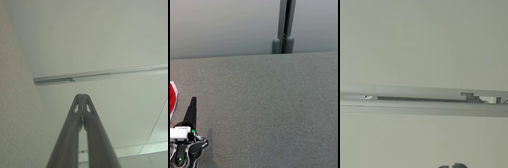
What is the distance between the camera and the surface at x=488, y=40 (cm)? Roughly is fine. 69 cm
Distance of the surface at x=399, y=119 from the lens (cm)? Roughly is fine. 75 cm
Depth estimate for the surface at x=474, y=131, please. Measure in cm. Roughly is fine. 73 cm
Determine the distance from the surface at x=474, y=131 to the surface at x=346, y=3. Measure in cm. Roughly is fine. 45 cm
